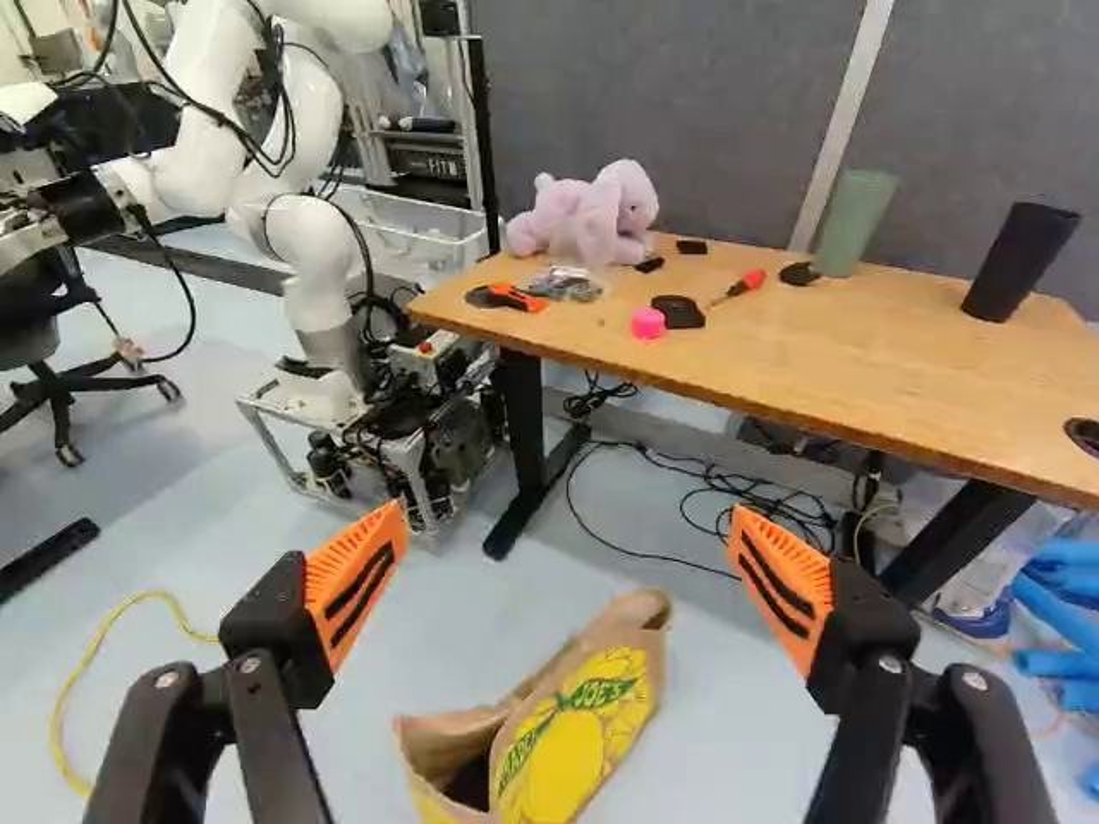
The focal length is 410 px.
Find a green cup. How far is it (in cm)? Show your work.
Position in the image: (854, 225)
Edges: (826, 211), (875, 232)
Size in pixels = √((875 − 826)² + (232 − 211)²) = 53 px
Physical size ≈ 9.1 cm
Depth = focal length × physical size ÷ size in pixels = 410 × 9.1 ÷ 53 = 70.4 cm
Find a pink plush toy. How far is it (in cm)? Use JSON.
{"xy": [588, 213], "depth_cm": 73.5}
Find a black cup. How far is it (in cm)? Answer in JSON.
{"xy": [1017, 261], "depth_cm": 59.6}
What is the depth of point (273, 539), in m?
1.154
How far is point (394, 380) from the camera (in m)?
0.958
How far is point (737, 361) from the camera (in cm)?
55.5
